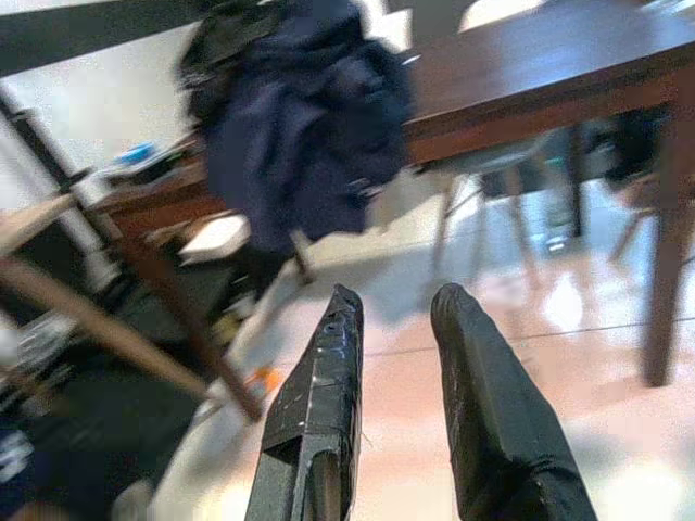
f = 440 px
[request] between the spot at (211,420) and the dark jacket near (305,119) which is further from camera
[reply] the spot at (211,420)
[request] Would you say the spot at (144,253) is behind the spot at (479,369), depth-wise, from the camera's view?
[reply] yep
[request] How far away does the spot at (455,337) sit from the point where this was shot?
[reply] roughly 0.084 meters
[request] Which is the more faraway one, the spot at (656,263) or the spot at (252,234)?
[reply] the spot at (656,263)
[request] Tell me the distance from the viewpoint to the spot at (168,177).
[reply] roughly 0.797 meters
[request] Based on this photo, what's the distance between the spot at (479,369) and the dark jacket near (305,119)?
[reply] roughly 0.492 meters
